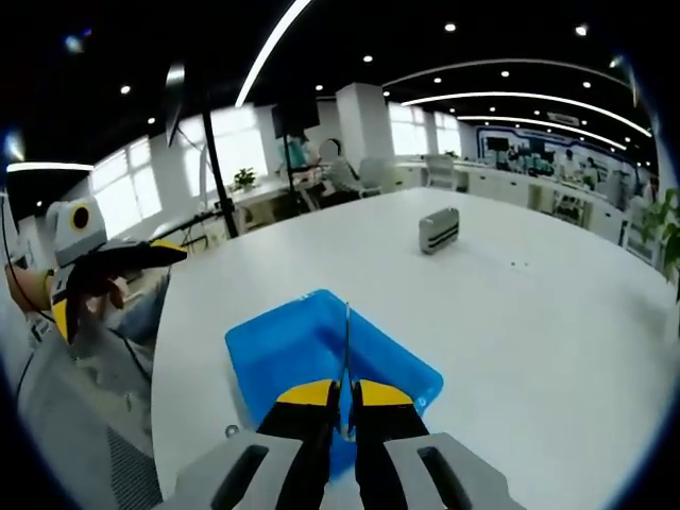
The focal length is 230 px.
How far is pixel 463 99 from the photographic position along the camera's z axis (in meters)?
3.562

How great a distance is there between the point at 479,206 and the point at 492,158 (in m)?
4.974

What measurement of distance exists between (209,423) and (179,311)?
26.2 cm

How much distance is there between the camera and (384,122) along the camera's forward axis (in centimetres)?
357.5

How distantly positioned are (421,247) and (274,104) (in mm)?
4748

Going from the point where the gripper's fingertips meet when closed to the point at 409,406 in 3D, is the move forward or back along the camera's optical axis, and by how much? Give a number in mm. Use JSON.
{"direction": "back", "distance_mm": 52}

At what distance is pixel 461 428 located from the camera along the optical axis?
0.434 feet

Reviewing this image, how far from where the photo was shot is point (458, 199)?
2.641 ft

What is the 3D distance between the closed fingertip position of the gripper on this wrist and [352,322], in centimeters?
8.4

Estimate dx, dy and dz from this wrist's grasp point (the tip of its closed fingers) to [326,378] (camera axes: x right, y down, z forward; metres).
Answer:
(-0.020, 0.040, 0.074)

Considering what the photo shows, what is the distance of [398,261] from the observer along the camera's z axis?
0.395 meters

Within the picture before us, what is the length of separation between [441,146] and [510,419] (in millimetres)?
6646

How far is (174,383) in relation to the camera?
0.639ft

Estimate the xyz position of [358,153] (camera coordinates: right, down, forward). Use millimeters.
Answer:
(289, -2222, 3747)

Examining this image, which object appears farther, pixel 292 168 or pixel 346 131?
pixel 346 131

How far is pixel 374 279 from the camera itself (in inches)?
13.82

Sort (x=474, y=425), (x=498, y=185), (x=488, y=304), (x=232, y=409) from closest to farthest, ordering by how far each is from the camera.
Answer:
(x=474, y=425)
(x=232, y=409)
(x=488, y=304)
(x=498, y=185)

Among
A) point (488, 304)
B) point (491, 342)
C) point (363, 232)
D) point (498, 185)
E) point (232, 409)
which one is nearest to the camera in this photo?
point (232, 409)

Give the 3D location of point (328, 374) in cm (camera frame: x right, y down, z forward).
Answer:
(-1.4, 9.9, 20.3)

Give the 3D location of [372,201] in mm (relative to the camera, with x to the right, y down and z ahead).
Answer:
(118, -289, 867)

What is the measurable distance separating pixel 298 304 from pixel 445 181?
2.932 meters

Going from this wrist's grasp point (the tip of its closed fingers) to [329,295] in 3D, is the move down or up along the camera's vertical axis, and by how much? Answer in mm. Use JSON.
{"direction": "up", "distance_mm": 38}

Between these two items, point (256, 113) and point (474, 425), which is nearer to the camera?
point (474, 425)

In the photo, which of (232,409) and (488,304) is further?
(488,304)

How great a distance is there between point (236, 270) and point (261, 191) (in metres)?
1.919

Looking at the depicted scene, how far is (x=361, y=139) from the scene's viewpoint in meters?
3.526

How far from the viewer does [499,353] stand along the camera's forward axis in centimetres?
18.8
